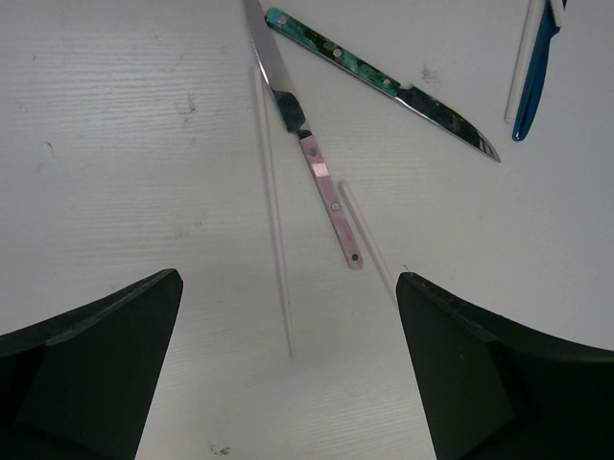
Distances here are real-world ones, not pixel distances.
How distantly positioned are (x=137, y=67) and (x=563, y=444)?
0.936 ft

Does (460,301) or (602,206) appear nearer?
(460,301)

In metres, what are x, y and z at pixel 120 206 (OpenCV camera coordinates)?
(-0.127, -0.021, 0.260)

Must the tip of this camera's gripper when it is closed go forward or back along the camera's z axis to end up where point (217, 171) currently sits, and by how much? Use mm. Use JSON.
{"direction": "forward", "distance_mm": 125}

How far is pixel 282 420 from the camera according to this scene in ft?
1.047

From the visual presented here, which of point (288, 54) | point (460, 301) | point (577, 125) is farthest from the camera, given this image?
point (577, 125)

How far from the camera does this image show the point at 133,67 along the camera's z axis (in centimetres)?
24.9

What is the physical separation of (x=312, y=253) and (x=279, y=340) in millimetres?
77

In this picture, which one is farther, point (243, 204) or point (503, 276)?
point (503, 276)

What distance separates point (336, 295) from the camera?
0.315 metres

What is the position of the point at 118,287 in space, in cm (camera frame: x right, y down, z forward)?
(-13.3, 3.7, 26.7)

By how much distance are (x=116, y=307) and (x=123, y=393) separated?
2.5cm

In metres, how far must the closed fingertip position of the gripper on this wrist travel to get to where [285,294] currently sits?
0.154

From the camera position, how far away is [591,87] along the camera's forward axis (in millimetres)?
355

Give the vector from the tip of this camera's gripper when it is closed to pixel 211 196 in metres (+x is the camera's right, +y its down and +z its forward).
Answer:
(-0.062, -0.046, 0.126)

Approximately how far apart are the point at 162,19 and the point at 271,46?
75 mm

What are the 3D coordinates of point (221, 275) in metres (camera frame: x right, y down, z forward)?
(-0.063, 0.030, 0.286)

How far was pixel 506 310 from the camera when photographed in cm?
36.7

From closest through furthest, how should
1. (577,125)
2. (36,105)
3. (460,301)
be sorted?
(460,301) → (36,105) → (577,125)

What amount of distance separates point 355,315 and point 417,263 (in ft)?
0.238

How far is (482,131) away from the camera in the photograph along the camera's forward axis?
0.330 m

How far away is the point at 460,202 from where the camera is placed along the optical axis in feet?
1.097

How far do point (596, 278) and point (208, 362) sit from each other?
40.3 cm

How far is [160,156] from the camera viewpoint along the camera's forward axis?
26.2 cm

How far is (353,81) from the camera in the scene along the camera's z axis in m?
0.291

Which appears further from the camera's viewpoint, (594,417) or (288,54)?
(288,54)

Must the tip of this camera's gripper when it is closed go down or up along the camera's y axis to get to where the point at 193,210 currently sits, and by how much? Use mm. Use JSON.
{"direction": "up", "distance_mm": 36}
